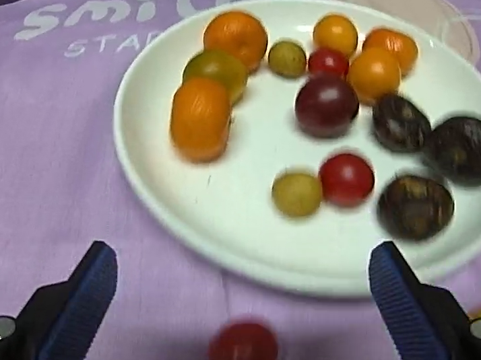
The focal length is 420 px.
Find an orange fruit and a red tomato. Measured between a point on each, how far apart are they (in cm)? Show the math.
Orange fruit: at (201, 100), depth ≈ 22.3 cm
Red tomato: at (347, 179), depth ≈ 20.9 cm
Gap across the image ≈ 8.7 cm
Depth gap = 22.3 - 20.9 = 1.4 cm
Distance = sqrt(gap across the image^2 + depth gap^2) = sqrt(8.7^2 + 1.4^2) = 8.8 cm
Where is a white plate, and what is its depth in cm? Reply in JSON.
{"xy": [216, 206], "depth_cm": 22.2}
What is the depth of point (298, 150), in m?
0.255
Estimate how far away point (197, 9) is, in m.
0.368
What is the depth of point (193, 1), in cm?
37.8
